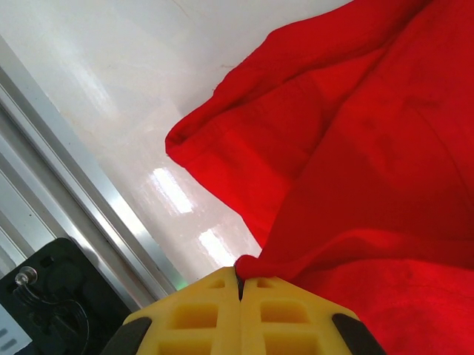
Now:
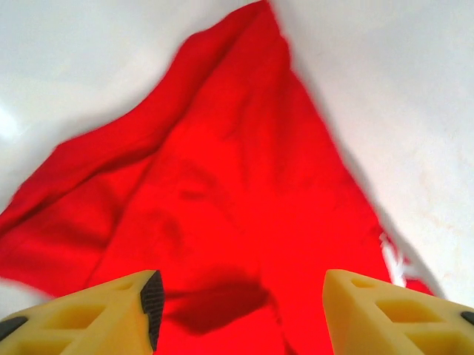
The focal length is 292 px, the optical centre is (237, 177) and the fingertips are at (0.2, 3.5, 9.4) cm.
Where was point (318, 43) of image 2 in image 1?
out of view
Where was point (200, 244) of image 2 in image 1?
[415, 173]
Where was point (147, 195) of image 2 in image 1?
[364, 101]
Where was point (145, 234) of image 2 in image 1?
[352, 150]
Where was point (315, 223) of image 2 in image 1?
out of view
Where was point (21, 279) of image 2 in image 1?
[212, 189]
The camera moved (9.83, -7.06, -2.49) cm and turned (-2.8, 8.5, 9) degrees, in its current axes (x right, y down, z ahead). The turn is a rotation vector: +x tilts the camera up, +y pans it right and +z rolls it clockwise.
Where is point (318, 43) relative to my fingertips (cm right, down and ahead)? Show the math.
In image 1: out of view, so can't triangulate
Depth by eye ≈ 18.6 cm
Right of the camera = (x - centre x) × depth / focal length = (318 - 237) × 18.6 / 292 = 5.2 cm
Down from the camera = (y - centre y) × depth / focal length = (43 - 177) × 18.6 / 292 = -8.5 cm
From the fingertips = (right, down, depth) - fingertips = (5.2, -8.5, 18.6) - (0.2, 3.5, 9.4) = (5.0, -12.0, 9.2) cm
Between the fingers? no
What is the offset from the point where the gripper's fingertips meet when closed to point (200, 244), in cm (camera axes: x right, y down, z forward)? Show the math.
In image 1: (415, 173)
Lens distortion: small
Without the rotation = (415, 173) rotated by (2.8, -8.5, -9) degrees = (357, 137)
Disparity in x = 357 - 200 = 157 px
Pixels from centre = 357 - 237 = 120 px
Depth = (focal length × move right - pixels from centre × move ahead) / disparity = (292 × 9.83 - 120 × (-2.49)) / 157 = (2870.36 - (-298.8)) / 157 = 3169.16 / 157 = 20.2 cm
Right of the camera = (x - centre x) × depth / focal length = (200 - 237) × 20.2 / 292 = -2.6 cm
Down from the camera = (y - centre y) × depth / focal length = (244 - 177) × 20.2 / 292 = 4.6 cm
From the fingertips = (right, down, depth) - fingertips = (-2.6, 4.6, 20.2) - (0.2, 3.5, 9.4) = (-2.8, 1.1, 10.8) cm
Between the fingers? no
